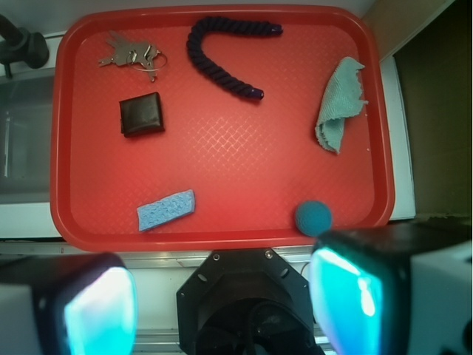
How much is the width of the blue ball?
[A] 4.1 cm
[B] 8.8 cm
A
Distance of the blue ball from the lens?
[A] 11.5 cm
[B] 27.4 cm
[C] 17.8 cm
B
